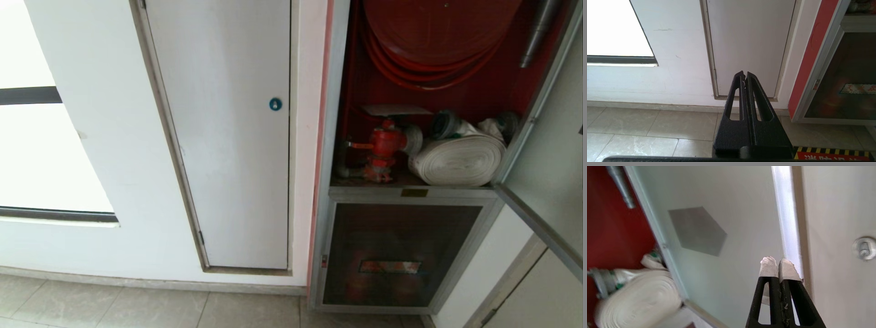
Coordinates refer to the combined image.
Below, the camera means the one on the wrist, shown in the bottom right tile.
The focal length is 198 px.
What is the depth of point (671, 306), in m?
0.764
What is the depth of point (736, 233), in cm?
39.9
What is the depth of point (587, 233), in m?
0.636
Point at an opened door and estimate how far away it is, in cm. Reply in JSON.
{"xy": [717, 241], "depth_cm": 45.5}
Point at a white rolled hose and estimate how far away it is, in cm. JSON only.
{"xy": [637, 303], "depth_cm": 68.2}
